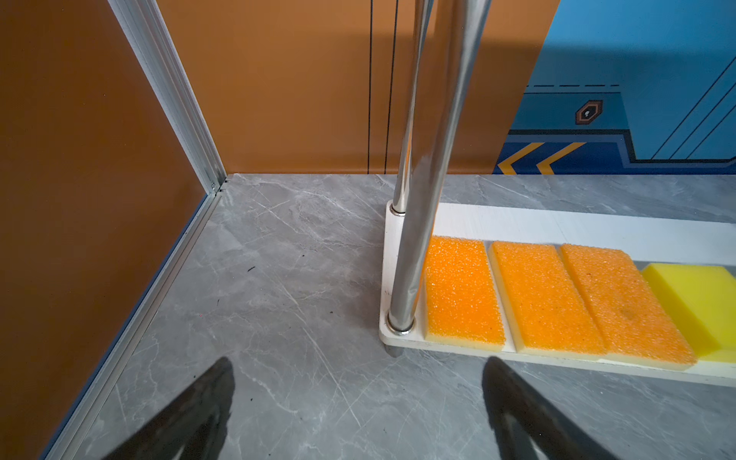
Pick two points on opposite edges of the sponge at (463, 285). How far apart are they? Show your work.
Physical span ≈ 11.3 cm
Edges: (463, 239), (465, 346)
Span in pixels = sqrt((465 - 463)^2 + (346 - 239)^2) = 107 px
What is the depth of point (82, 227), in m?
0.32
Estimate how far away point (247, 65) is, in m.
0.44
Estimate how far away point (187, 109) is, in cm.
47.3
